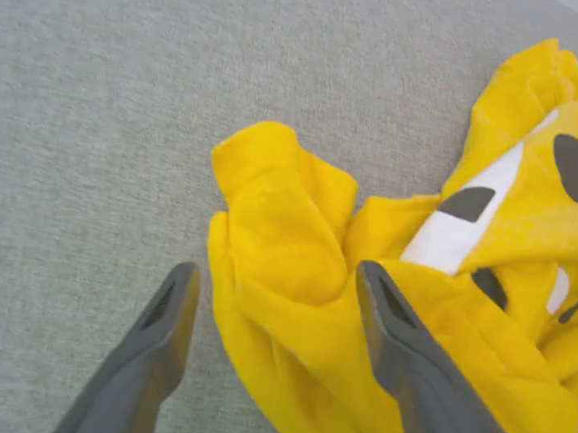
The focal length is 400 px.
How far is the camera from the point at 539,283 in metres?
0.135

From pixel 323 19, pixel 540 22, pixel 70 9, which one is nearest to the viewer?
pixel 70 9

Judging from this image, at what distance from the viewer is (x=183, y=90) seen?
172mm

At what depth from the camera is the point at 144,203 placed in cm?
14.9

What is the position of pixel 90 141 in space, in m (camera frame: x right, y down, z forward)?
(-0.076, -0.028, 0.153)

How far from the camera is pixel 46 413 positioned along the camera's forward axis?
12.1 centimetres

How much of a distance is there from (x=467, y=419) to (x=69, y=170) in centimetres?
14.6

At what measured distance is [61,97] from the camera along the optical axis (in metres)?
0.157

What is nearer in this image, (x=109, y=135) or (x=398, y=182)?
(x=109, y=135)

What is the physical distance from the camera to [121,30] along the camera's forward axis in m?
0.178

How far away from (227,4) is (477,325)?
187 millimetres

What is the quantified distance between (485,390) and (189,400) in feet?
0.299

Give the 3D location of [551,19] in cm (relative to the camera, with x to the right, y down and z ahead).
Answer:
(22.3, -16.7, 33.1)

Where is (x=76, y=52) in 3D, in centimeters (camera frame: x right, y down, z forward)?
(-8.9, -6.9, 16.7)

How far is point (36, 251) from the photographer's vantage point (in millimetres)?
135

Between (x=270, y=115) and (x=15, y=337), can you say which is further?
(x=270, y=115)

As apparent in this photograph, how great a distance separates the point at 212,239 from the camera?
0.138 metres

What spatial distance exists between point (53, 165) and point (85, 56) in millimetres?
53

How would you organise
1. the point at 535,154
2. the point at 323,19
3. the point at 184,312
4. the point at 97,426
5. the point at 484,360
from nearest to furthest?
the point at 97,426 < the point at 184,312 < the point at 484,360 < the point at 535,154 < the point at 323,19

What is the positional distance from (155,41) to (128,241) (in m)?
0.095

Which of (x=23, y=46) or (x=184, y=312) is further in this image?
(x=23, y=46)

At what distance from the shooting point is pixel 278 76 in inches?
7.47

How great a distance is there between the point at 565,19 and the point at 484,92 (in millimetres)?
221
